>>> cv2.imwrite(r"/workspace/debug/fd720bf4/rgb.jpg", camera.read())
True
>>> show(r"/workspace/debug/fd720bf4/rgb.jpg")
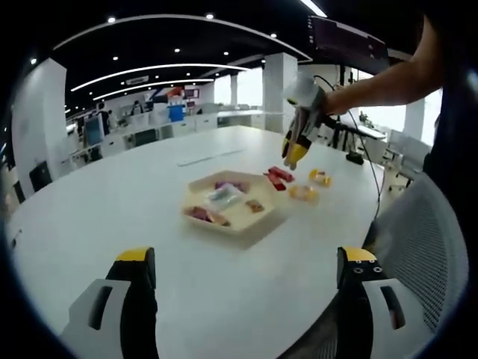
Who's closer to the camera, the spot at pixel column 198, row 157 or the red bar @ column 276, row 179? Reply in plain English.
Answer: The red bar @ column 276, row 179.
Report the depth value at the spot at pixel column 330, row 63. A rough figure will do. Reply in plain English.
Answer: Somewhere near 333 cm.
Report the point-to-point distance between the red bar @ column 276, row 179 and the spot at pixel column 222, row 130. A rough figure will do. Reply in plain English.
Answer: Roughly 87 cm.
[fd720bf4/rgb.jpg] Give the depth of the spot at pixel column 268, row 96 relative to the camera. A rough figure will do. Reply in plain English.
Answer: Depth: 419 cm.
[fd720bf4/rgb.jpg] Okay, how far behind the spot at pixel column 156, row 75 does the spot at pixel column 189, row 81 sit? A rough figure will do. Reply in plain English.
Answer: Just about 80 cm.
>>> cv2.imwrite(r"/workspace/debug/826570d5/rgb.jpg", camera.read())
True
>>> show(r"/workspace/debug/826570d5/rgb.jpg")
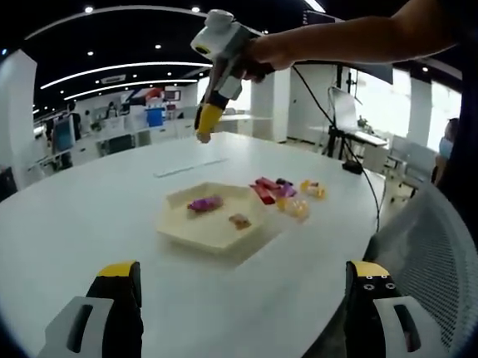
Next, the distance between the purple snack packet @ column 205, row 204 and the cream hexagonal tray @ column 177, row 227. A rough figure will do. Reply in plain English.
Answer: Roughly 8 cm.
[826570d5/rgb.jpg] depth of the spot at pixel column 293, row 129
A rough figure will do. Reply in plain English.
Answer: About 493 cm from the camera.
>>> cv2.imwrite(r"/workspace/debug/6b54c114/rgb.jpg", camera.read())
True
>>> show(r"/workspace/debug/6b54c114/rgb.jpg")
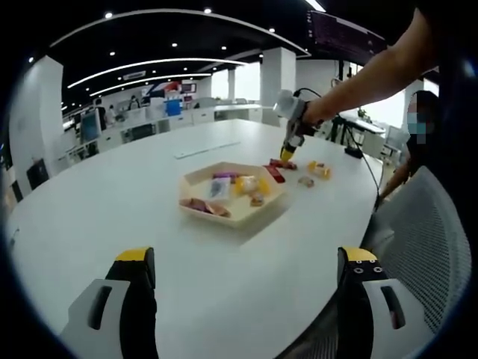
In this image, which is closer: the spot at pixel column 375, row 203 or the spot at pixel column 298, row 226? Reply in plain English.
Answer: The spot at pixel column 298, row 226, I think.
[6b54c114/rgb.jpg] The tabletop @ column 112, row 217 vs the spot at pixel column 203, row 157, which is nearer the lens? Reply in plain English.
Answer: the tabletop @ column 112, row 217
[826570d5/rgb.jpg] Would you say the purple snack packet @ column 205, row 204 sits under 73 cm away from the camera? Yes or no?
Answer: yes
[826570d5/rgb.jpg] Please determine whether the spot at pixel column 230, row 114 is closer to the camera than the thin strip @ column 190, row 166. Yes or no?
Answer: no
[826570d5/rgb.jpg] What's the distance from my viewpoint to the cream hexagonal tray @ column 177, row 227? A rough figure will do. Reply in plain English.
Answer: Estimated at 30 cm.
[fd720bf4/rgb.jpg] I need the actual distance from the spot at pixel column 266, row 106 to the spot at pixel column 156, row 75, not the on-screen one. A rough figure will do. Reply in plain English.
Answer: ~455 cm
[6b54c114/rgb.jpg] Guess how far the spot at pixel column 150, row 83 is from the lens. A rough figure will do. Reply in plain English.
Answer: Around 482 cm.
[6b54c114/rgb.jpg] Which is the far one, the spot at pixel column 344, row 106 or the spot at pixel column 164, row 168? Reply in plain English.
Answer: The spot at pixel column 164, row 168, I'd say.
